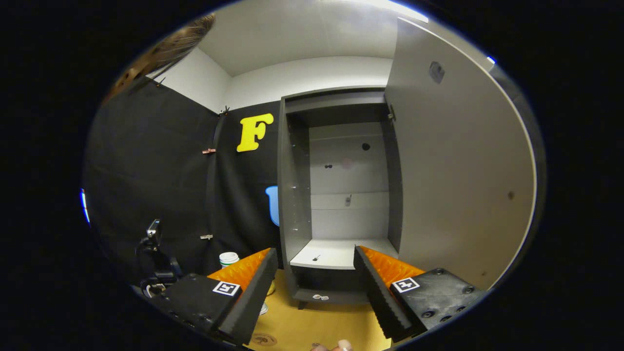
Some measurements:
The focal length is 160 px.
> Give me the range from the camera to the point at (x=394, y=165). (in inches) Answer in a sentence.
The z-distance from the camera to the point at (x=394, y=165) is 21.3 inches.
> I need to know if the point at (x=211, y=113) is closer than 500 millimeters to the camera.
no
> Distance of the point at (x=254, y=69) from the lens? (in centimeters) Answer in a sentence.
The range from the camera to the point at (x=254, y=69) is 125.7 centimeters.
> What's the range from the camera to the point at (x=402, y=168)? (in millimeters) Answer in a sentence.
From where the picture was taken, the point at (x=402, y=168) is about 361 millimeters away.
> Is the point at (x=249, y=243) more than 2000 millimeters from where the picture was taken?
no
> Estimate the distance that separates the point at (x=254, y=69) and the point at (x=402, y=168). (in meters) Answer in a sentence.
As the crow flies, the point at (x=254, y=69) to the point at (x=402, y=168) is 1.861 meters.
